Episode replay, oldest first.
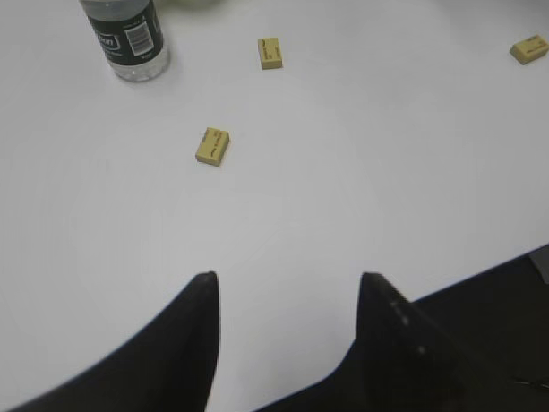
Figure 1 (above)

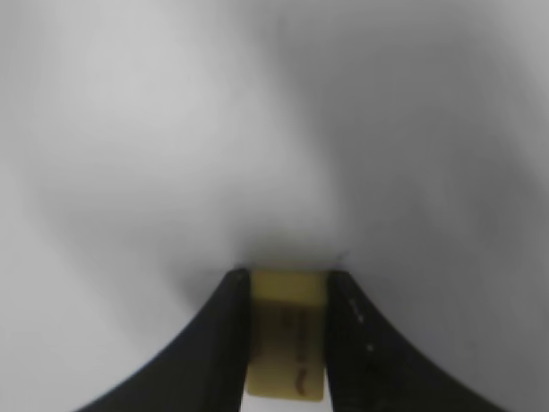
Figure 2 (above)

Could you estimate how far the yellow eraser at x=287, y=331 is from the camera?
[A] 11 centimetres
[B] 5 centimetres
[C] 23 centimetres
A
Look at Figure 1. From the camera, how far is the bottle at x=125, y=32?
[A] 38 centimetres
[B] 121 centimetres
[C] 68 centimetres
A
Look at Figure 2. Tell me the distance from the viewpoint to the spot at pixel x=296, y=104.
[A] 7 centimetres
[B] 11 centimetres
B
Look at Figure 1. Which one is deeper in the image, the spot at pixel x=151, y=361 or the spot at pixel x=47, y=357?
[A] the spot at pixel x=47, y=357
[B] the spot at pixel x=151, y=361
A
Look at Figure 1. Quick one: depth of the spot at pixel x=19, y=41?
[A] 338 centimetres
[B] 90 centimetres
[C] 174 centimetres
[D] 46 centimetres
D
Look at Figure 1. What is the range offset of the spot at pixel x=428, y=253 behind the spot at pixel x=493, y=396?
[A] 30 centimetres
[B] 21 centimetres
A
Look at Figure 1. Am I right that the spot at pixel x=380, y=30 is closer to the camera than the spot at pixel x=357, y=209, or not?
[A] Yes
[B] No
B
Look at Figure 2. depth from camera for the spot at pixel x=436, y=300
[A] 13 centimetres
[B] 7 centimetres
A
